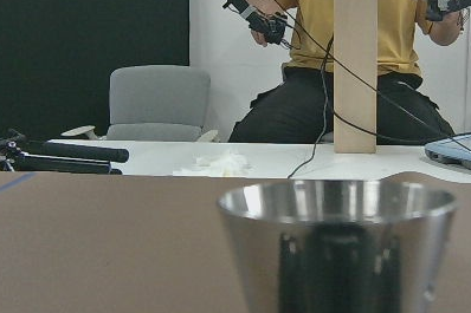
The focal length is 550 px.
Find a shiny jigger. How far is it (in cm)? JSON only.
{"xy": [337, 256], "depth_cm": 18.8}
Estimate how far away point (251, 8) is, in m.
1.446
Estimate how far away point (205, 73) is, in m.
2.276
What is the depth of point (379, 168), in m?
1.089
